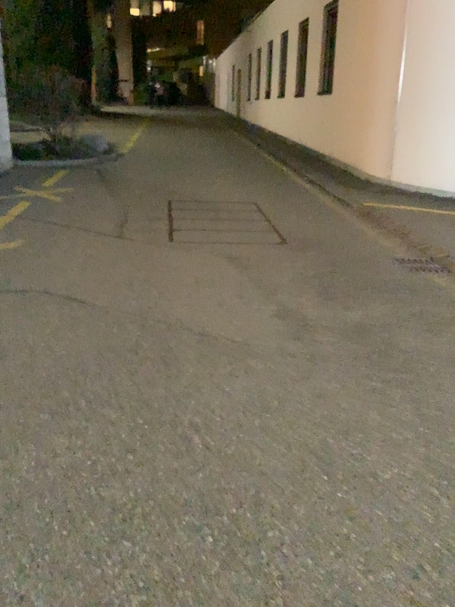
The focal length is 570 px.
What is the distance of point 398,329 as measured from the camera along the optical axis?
3.69 m

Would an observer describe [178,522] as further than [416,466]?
No

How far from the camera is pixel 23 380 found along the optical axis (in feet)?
9.26

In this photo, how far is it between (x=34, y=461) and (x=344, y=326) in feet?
7.01

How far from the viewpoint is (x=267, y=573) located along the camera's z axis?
1797mm

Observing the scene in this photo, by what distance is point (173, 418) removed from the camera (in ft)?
8.53

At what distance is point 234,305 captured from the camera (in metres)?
3.96

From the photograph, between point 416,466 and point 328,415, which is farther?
point 328,415

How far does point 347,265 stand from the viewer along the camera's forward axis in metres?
5.01

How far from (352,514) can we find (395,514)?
157 mm

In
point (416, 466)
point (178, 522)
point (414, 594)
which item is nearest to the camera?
point (414, 594)

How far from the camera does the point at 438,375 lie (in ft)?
10.2

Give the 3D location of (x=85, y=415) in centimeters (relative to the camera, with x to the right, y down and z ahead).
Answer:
(-64, 50, 257)

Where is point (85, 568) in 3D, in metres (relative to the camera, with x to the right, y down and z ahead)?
(-0.44, 0.81, 1.77)

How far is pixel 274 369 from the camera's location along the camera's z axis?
3.09m

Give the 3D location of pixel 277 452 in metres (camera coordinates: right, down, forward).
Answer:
(0.21, 0.62, 2.39)

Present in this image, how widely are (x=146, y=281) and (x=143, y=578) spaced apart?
2776 millimetres

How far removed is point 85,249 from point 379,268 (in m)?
2.55

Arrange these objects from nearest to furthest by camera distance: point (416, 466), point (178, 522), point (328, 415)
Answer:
1. point (178, 522)
2. point (416, 466)
3. point (328, 415)

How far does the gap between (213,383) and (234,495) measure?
2.80ft

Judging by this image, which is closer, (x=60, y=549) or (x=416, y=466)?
(x=60, y=549)

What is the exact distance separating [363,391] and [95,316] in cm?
172

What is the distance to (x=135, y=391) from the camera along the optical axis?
9.18ft
